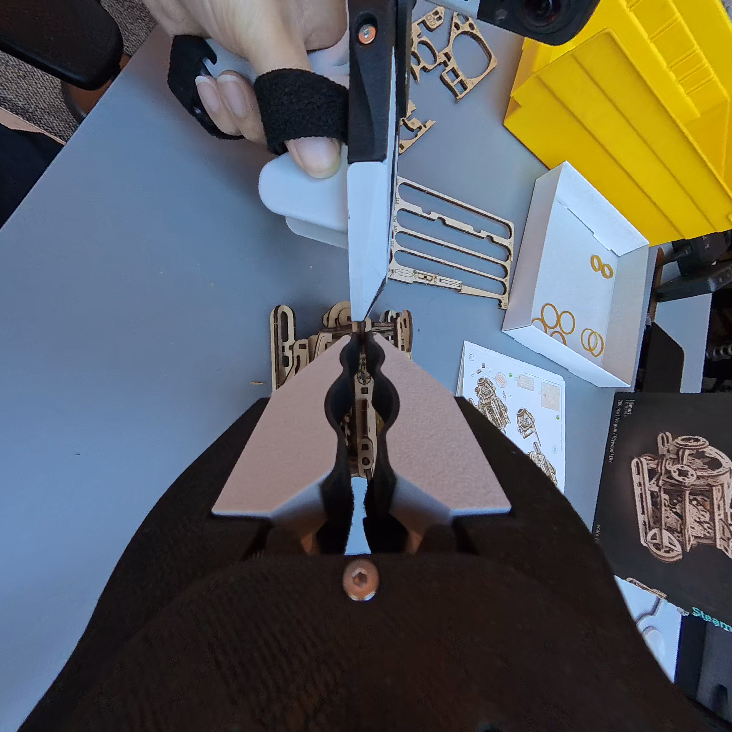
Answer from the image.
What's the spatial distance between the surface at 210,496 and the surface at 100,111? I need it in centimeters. approx. 24.1 cm
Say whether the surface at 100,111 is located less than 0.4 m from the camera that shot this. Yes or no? yes
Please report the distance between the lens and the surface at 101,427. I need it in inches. approx. 6.7 in
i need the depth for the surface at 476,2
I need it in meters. approx. 0.144 m
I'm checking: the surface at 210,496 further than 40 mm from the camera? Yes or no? yes
